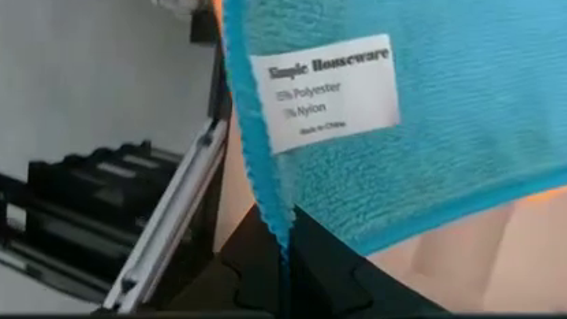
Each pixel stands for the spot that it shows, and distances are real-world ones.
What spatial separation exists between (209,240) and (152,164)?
175mm

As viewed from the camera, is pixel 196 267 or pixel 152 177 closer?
pixel 196 267

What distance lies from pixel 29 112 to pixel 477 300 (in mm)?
1588

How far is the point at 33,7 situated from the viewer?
138.0 centimetres

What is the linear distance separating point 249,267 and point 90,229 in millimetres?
353

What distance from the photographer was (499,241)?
291mm

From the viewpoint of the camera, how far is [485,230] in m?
0.292

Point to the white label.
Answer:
(329,92)

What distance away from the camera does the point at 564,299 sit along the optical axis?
0.285 m

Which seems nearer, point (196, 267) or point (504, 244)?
point (504, 244)

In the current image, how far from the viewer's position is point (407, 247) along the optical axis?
12.22 inches

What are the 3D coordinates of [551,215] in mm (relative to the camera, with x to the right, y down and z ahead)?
(157, 33, 278)

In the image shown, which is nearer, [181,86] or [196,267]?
[196,267]

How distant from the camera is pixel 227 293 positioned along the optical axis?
0.206 feet

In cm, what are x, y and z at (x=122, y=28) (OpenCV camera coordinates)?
(-49.1, -39.8, 128.4)

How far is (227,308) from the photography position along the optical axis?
2.31 inches

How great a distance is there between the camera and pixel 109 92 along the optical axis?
53.04 inches

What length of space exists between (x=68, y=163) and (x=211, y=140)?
0.198 meters
